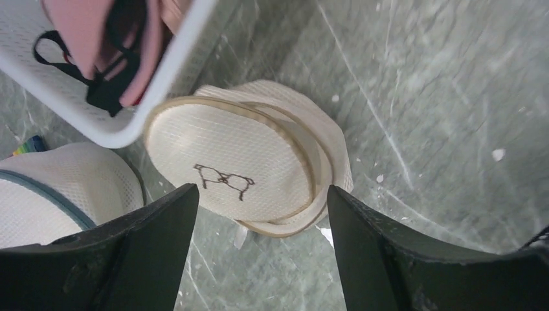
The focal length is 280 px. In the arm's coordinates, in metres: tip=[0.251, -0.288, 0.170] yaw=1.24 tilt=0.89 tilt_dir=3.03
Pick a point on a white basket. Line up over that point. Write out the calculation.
White basket: at (113, 132)
Spot straight below the gripper: (288, 178)
Gap right in the image ≈ -0.159 m
Gap up in the image ≈ 0.036 m
Image right, in the arm's axes = (cos(yaw), sin(yaw)) = (cos(1.24), sin(1.24)) = (0.325, 0.946)
Image up, in the arm's axes = (-sin(yaw), cos(yaw)) = (-0.946, 0.325)
Move = gap right · image right + gap up · image up = -0.159 · (0.325, 0.946) + 0.036 · (-0.946, 0.325) = (-0.086, -0.139) m
Goal = tip + move = (0.251, -0.288) + (-0.086, -0.139) = (0.165, -0.427) m
Length of the move = √((-0.086)² + (-0.139)²) = 0.163 m
Already lined up (within 0.02 m)? 0.163 ≥ 0.02, so no
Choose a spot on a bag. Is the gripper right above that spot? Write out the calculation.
Bag: at (246, 140)
Spot straight below the gripper: (288, 178)
Gap right in the image ≈ -0.027 m
Gap up in the image ≈ 0.028 m
Image right, in the arm's axes = (cos(yaw), sin(yaw)) = (cos(1.24), sin(1.24)) = (0.325, 0.946)
Image up, in the arm's axes = (-sin(yaw), cos(yaw)) = (-0.946, 0.325)
Move = gap right · image right + gap up · image up = -0.027 · (0.325, 0.946) + 0.028 · (-0.946, 0.325) = (-0.035, -0.016) m
Goal = tip + move = (0.251, -0.288) + (-0.035, -0.016) = (0.216, -0.304) m
Length of the move = √((-0.035)² + (-0.016)²) = 0.038 m
Lined up (within 0.02 m)? 0.038 ≥ 0.02, so no
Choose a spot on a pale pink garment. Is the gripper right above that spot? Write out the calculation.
Pale pink garment: at (77, 16)
Spot straight below the gripper: (288, 178)
Gap right in the image ≈ -0.184 m
Gap up in the image ≈ 0.135 m
Image right, in the arm's axes = (cos(yaw), sin(yaw)) = (cos(1.24), sin(1.24)) = (0.325, 0.946)
Image up, in the arm's axes = (-sin(yaw), cos(yaw)) = (-0.946, 0.325)
Move = gap right · image right + gap up · image up = -0.184 · (0.325, 0.946) + 0.135 · (-0.946, 0.325) = (-0.188, -0.130) m
Goal = tip + move = (0.251, -0.288) + (-0.188, -0.130) = (0.063, -0.418) m
Length of the move = √((-0.188)² + (-0.130)²) = 0.229 m
Lined up (within 0.02 m)? 0.229 ≥ 0.02, so no
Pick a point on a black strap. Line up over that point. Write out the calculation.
Black strap: at (105, 91)
Spot straight below the gripper: (288, 178)
Gap right in the image ≈ -0.183 m
Gap up in the image ≈ 0.077 m
Image right, in the arm's axes = (cos(yaw), sin(yaw)) = (cos(1.24), sin(1.24)) = (0.325, 0.946)
Image up, in the arm's axes = (-sin(yaw), cos(yaw)) = (-0.946, 0.325)
Move = gap right · image right + gap up · image up = -0.183 · (0.325, 0.946) + 0.077 · (-0.946, 0.325) = (-0.132, -0.148) m
Goal = tip + move = (0.251, -0.288) + (-0.132, -0.148) = (0.119, -0.436) m
Length of the move = √((-0.132)² + (-0.148)²) = 0.198 m
Already lined up (within 0.02 m)? 0.198 ≥ 0.02, so no
